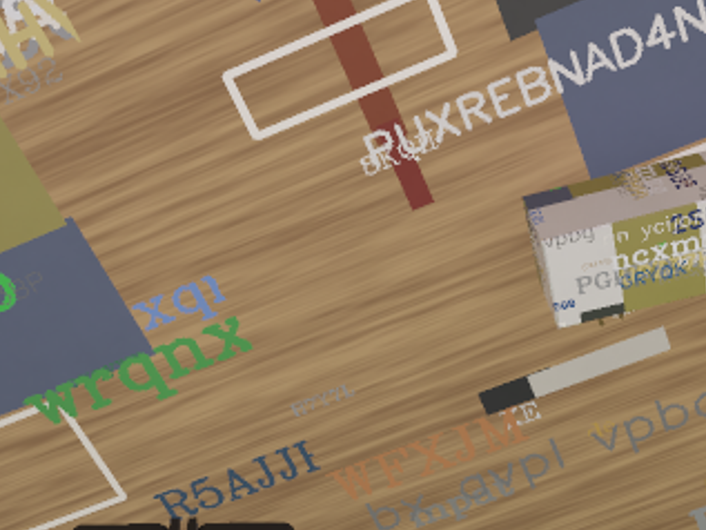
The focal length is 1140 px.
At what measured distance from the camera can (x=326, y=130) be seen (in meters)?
0.42

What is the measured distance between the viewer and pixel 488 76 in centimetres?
41.4

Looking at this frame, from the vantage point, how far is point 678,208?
1.320 ft

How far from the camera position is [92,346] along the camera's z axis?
1.510 feet

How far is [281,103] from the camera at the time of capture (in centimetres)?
41.4

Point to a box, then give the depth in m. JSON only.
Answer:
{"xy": [660, 232], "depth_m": 0.406}

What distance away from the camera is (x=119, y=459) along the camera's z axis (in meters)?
0.49
